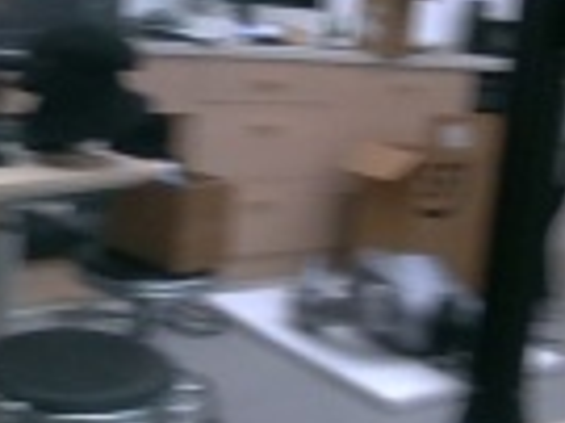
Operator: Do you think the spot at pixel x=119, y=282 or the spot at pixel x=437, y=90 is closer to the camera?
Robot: The spot at pixel x=119, y=282.
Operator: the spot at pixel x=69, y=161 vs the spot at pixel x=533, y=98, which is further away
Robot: The spot at pixel x=69, y=161.
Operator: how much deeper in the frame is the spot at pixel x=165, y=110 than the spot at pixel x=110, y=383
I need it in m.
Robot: 1.67 m.
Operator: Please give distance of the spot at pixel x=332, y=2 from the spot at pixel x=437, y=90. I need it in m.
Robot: 0.63 m.
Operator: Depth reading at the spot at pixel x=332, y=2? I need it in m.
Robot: 4.00 m.
